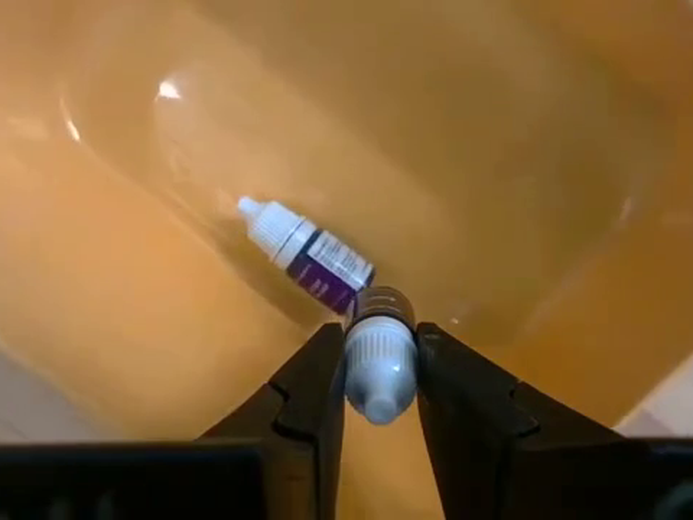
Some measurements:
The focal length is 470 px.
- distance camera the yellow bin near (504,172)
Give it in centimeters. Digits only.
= 15.2
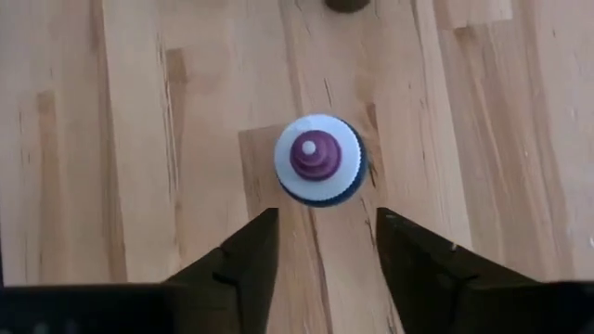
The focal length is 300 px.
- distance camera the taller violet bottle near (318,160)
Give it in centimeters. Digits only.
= 8.6
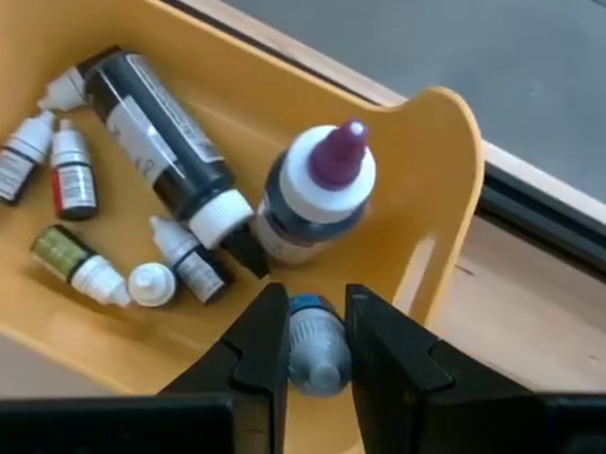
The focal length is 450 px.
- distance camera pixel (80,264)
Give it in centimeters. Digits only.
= 18.8
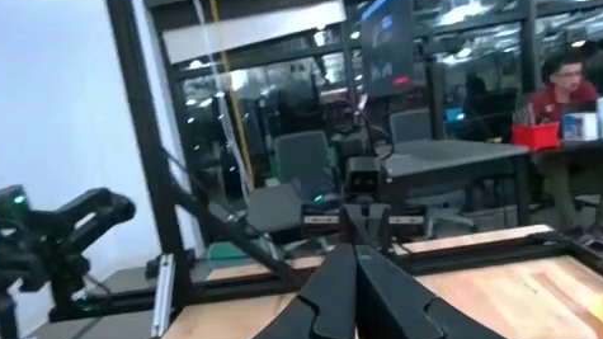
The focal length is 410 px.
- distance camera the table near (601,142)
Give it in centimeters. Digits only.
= 222.2
